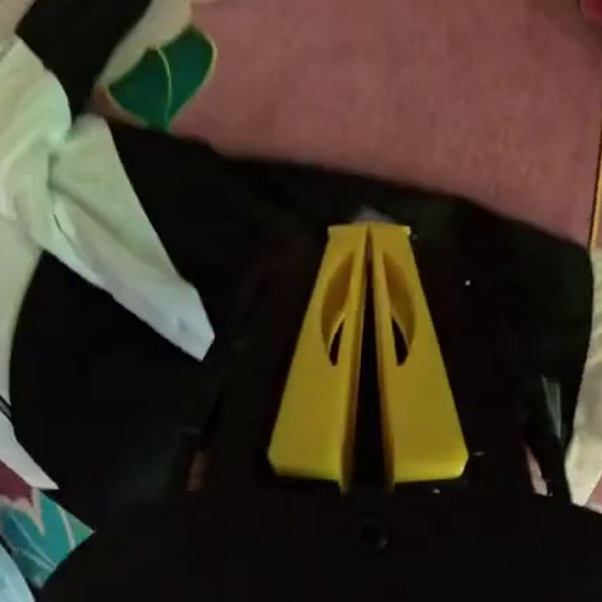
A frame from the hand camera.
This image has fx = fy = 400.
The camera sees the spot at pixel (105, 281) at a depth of 9.7 inches.
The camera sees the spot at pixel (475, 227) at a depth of 9.4 inches.
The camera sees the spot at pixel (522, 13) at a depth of 11.5 inches.
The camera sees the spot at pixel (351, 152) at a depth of 11.7 inches.
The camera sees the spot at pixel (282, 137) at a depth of 12.0 inches.
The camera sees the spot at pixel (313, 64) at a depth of 12.3 inches.
